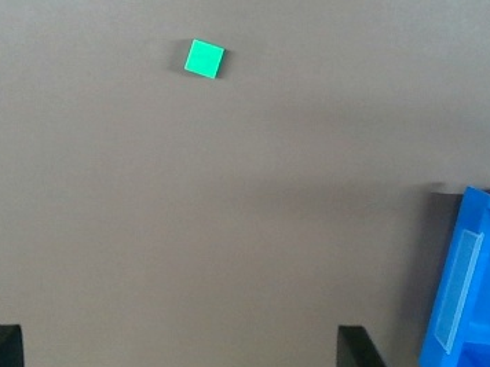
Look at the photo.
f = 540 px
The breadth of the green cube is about 0.041 m.
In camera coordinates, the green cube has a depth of 0.609 m.
